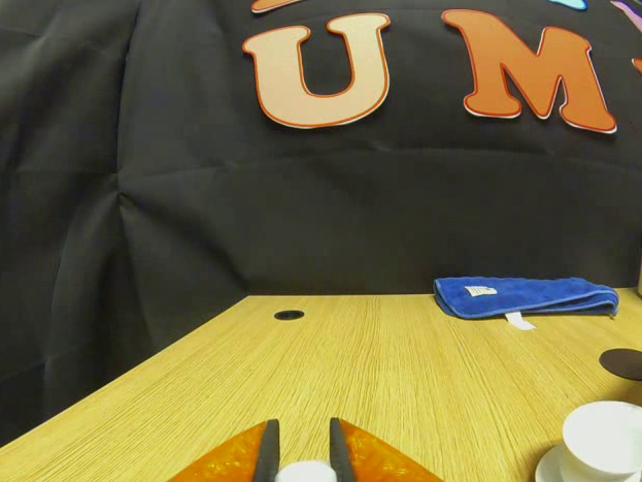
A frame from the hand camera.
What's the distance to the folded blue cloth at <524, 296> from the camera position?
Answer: Approx. 48.7 centimeters
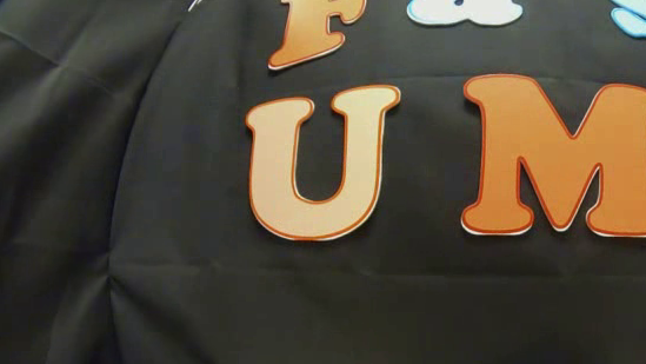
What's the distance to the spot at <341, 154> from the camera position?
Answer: Approx. 67.5 centimeters
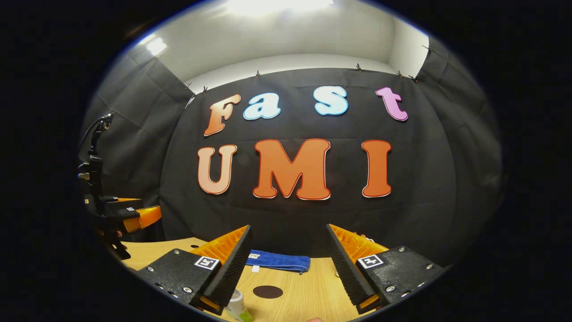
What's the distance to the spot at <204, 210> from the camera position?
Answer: Approx. 63.8 centimeters
